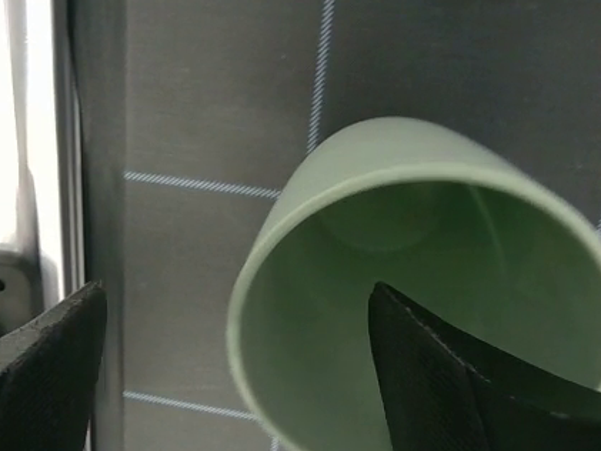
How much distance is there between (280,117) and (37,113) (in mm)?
98

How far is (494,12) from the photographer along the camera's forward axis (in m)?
0.196

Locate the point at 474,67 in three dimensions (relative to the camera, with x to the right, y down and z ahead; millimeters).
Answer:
(60, -55, 202)

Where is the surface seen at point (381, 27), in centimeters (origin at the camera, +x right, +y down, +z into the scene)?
(2.8, -6.9, 20.0)

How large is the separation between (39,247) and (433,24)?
180mm

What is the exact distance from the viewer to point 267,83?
209 mm

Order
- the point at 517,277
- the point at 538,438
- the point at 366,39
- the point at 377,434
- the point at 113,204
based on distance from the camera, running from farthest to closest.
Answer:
the point at 113,204 > the point at 366,39 > the point at 517,277 > the point at 377,434 > the point at 538,438

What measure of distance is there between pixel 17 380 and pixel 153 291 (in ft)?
0.489

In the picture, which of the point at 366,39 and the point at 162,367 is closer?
the point at 366,39

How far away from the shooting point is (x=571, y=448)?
0.063 m

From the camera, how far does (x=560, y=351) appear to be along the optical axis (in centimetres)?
12.7

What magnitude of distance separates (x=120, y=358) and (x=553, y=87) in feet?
0.676

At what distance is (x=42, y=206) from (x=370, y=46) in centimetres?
14.6

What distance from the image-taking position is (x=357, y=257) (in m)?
0.218

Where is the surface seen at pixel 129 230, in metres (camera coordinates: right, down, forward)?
(-0.072, 0.002, 0.230)

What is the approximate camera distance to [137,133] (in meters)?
0.218

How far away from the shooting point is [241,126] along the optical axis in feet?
0.702

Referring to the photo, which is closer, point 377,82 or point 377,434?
point 377,434

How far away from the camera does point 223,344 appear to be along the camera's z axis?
0.792 ft

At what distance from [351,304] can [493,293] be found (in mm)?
44

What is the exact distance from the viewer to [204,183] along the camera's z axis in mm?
222

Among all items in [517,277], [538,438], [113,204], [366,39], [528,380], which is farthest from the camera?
[113,204]

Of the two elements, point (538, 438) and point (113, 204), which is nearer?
point (538, 438)
